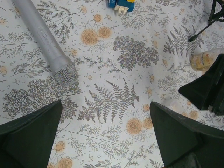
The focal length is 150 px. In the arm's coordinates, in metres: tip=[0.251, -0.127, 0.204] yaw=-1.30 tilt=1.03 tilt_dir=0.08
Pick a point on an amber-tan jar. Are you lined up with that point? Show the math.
Amber-tan jar: pixel (208, 58)
Going straight down, the gripper lands at: (80, 104)
Offset right in the image ≈ 0.315 m
Offset up in the image ≈ 0.119 m
Image right, in the arm's axes = (cos(yaw), sin(yaw)) = (cos(-1.30), sin(-1.30)) = (0.267, -0.964)
Image up, in the arm's axes = (-sin(yaw), cos(yaw)) = (0.964, 0.267)
Move = offset right × image right + offset up × image up = 0.315 × (0.267, -0.964) + 0.119 × (0.964, 0.267) = (0.199, -0.272) m
Goal = tip + move = (0.251, -0.127) + (0.199, -0.272) = (0.450, -0.399) m
Length of the move = √(0.199² + (-0.272)²) = 0.337 m
Lined up (within 0.02 m)? 0.337 ≥ 0.02, so no
